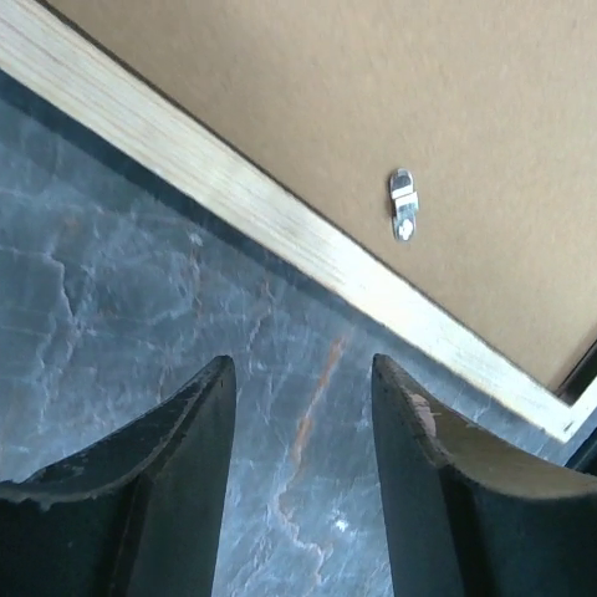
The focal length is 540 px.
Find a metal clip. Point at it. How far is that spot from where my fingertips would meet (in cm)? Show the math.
Where the fingertips would meet: at (301, 367), depth ≈ 14.9 cm
Metal clip: at (399, 183), depth ≈ 16.1 cm
Forward = object depth - fingertip depth = 16.1 - 14.9 = 1.2 cm
Right of the fingertips ≈ 2.9 cm
Down from the fingertips ≈ -5.4 cm
Straight-line distance = √(forward² + right² + down²) = √(1.2² + 2.9² + (-5.4)²) = 6.2 cm
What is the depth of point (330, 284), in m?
0.155
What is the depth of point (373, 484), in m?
0.226
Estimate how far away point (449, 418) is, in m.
0.098
